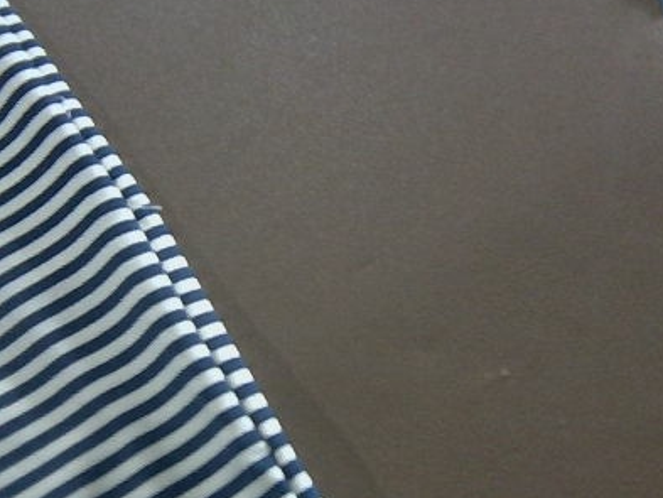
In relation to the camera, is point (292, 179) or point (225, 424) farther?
point (292, 179)

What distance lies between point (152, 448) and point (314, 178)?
7.1cm

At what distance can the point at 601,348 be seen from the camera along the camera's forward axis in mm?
168

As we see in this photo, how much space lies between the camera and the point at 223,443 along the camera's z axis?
0.166 meters

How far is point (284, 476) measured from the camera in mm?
163

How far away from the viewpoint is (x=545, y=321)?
0.561 feet

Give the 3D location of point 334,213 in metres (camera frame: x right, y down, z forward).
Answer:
(0.001, -0.008, 0.184)

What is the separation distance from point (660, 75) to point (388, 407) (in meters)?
0.100

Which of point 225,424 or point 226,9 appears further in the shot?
point 226,9

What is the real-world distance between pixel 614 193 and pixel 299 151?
0.243 ft

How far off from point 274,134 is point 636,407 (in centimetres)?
10.4

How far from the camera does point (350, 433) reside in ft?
0.558

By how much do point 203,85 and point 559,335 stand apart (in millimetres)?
105

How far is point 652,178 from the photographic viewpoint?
17.6 cm

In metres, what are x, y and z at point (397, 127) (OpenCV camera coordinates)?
(0.016, -0.029, 0.187)

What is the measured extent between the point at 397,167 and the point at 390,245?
0.019m

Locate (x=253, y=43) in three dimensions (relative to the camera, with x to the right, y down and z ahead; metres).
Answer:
(-0.020, -0.052, 0.198)

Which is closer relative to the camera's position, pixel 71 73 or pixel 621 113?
pixel 621 113

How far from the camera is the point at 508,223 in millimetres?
178

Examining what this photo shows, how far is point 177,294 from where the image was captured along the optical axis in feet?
0.581

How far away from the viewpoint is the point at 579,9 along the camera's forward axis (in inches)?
7.44
